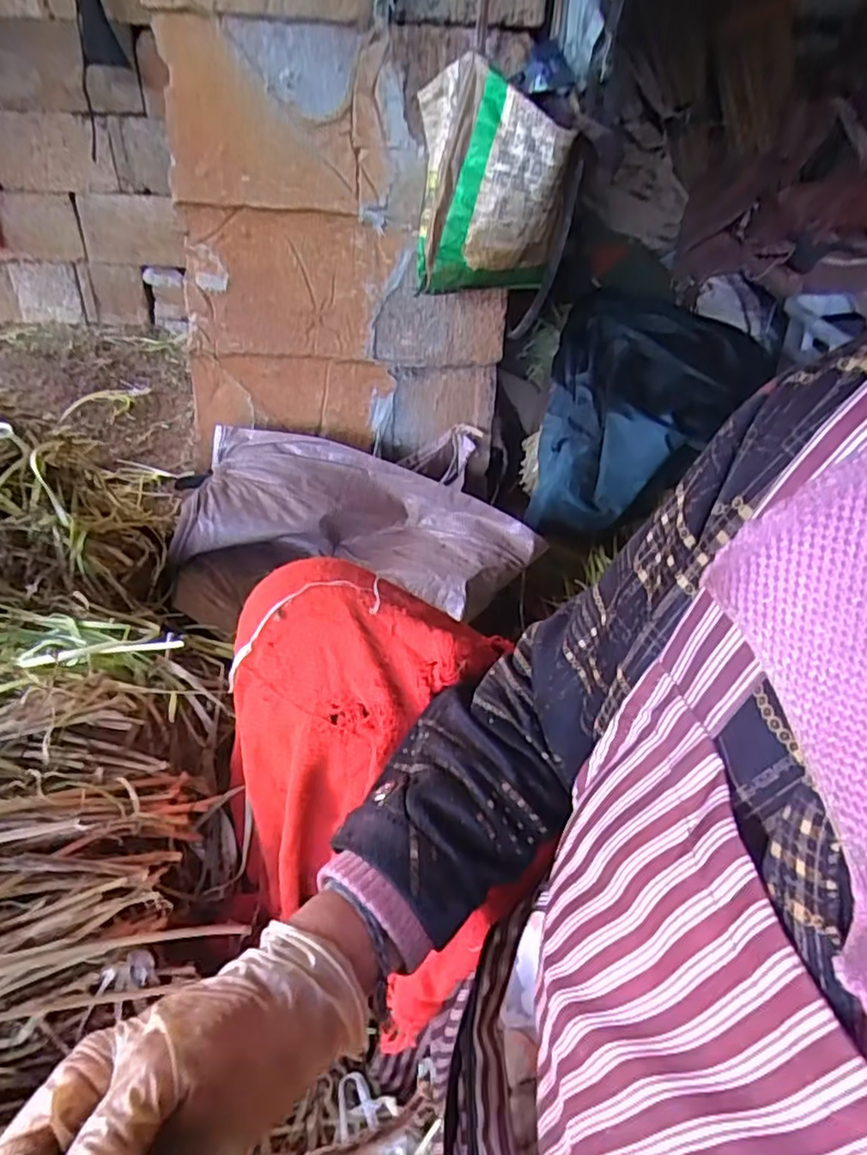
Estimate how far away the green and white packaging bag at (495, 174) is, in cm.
75.5
